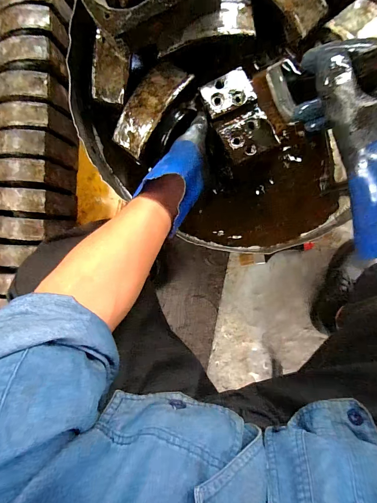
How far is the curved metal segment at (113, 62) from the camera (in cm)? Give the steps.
Endpoints: (113, 38), (108, 103)
Actual size: about 10.8 cm
Size in the image = sqrt((113 - 108)^2 + (103 - 38)^2) = 65 px
Focal length: about 270 px
Depth = focal length * actual size / size in the image = 270 * 10.8 / 65 = 44.9 cm
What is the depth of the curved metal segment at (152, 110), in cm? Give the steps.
Endpoints: (175, 66), (121, 148)
Actual size: about 16.0 cm
Size in the image = sqrt((175 - 121)^2 + (148 - 66)^2) = 98 px
Depth = focal length * actual size / size in the image = 270 * 16.0 / 98 = 44.1 cm
